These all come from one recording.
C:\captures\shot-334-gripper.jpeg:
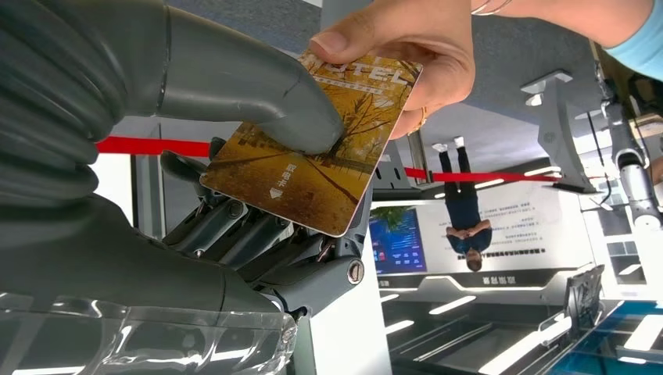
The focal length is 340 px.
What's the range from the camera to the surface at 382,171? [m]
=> 1.19 m
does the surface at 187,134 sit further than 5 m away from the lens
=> No
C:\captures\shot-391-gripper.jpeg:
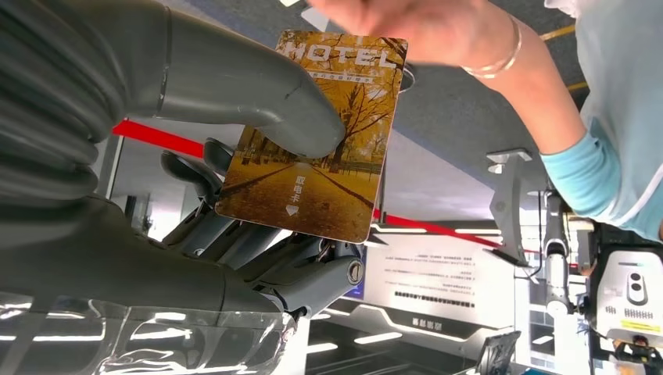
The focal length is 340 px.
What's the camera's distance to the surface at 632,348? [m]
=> 1.37 m
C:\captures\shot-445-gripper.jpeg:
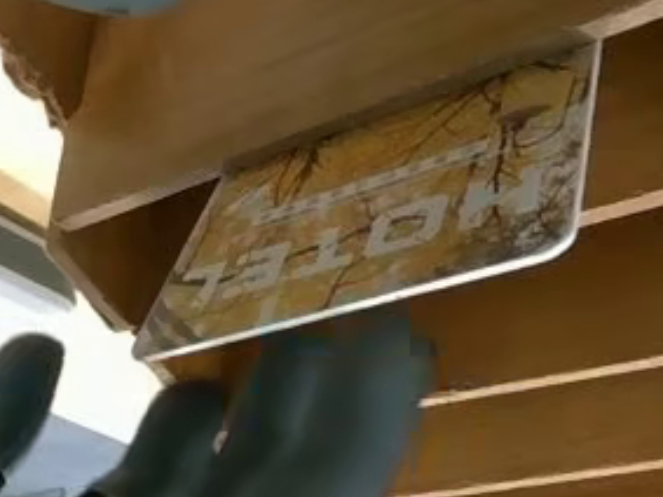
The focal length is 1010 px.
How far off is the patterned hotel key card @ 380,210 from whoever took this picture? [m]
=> 0.11 m
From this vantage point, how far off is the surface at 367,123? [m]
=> 0.13 m
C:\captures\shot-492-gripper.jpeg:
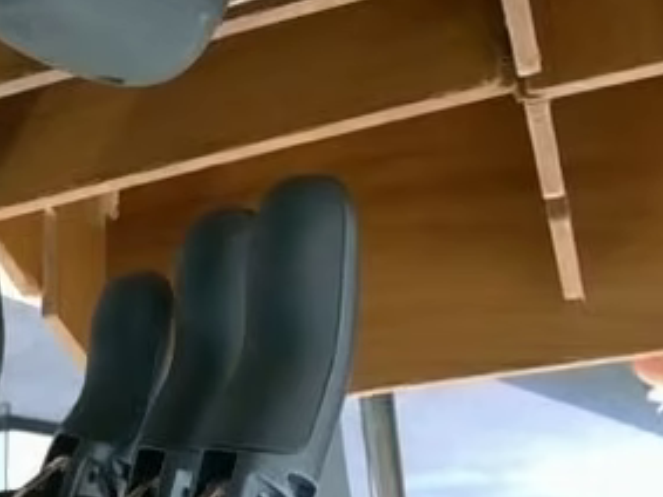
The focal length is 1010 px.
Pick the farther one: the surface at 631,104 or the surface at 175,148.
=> The surface at 631,104
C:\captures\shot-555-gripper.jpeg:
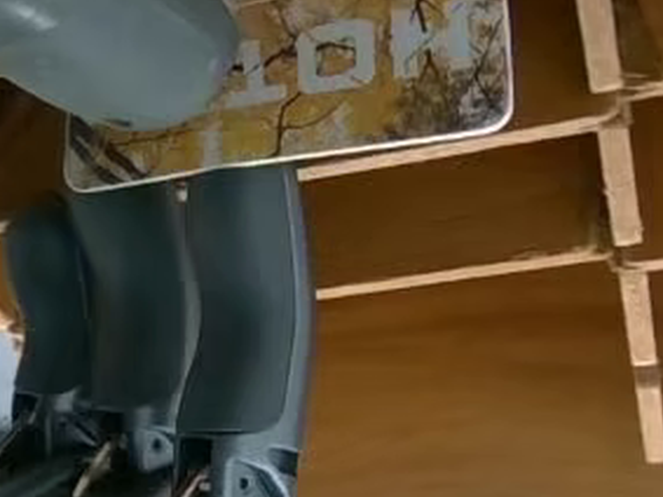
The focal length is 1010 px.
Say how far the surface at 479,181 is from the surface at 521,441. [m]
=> 0.06 m
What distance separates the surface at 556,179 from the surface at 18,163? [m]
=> 0.09 m
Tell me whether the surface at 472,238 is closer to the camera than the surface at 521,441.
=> Yes
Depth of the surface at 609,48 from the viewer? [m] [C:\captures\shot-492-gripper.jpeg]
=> 0.17 m
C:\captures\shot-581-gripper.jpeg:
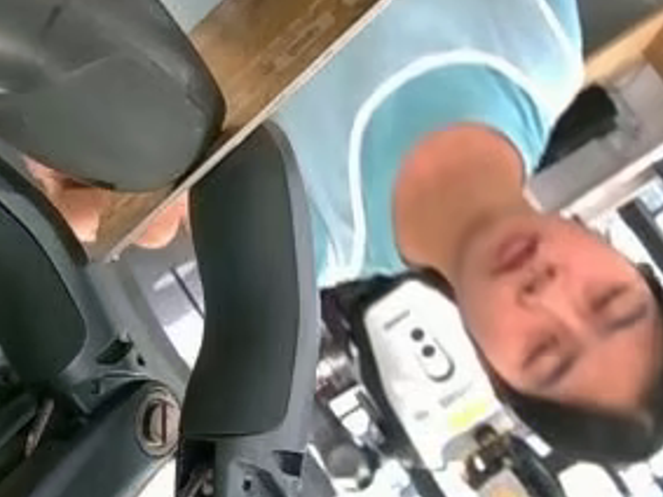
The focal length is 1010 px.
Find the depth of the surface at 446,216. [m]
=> 0.90 m
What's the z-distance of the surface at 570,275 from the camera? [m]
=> 0.84 m
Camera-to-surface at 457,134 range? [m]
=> 0.92 m
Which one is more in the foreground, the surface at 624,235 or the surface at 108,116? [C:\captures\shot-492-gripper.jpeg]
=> The surface at 108,116
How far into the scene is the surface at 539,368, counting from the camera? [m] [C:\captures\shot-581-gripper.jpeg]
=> 0.84 m
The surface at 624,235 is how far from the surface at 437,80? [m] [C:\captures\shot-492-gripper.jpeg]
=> 0.07 m
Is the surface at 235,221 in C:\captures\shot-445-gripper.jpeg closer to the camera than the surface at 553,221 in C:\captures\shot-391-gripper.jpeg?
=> Yes
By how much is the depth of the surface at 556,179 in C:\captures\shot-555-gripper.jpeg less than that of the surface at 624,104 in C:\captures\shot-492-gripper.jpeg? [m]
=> 0.07 m
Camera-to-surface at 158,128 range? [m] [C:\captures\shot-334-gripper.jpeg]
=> 2.64 m
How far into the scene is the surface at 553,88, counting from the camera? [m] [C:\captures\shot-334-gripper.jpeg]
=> 2.76 m
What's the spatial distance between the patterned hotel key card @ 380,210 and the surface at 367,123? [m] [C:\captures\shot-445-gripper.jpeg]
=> 0.02 m
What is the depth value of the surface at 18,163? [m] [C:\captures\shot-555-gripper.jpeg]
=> 0.17 m
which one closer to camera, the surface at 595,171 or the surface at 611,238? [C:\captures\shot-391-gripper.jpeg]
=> The surface at 595,171
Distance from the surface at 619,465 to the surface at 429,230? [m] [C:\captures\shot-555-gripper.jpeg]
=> 0.06 m
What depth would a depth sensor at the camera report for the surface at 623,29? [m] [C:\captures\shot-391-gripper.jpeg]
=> 0.51 m
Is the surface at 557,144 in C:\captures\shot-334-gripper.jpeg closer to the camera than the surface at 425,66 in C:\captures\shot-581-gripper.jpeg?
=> No
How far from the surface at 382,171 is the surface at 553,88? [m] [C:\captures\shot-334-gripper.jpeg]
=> 2.42 m
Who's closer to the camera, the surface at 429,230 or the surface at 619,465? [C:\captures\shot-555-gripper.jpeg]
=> The surface at 429,230
